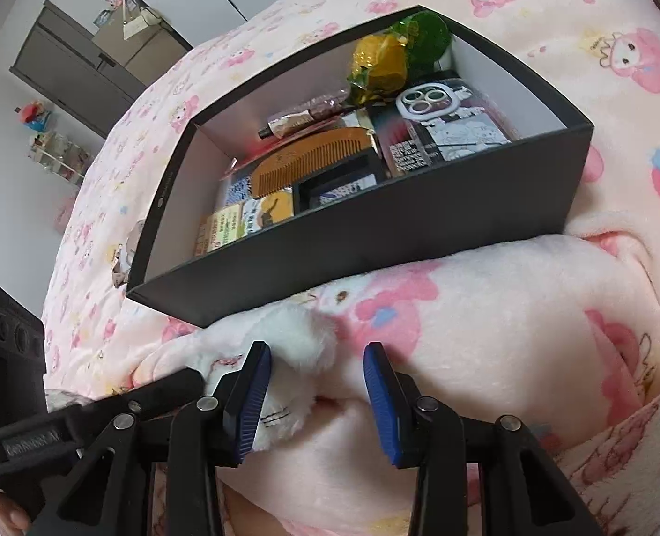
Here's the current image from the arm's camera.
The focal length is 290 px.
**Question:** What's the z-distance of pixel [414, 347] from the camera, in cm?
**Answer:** 12.0 centimeters

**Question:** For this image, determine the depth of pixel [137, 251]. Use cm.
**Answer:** 19.6 centimeters

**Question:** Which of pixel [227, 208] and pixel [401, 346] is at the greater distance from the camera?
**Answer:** pixel [227, 208]

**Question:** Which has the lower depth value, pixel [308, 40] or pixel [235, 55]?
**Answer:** pixel [308, 40]

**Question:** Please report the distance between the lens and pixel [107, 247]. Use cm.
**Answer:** 45.7 centimeters

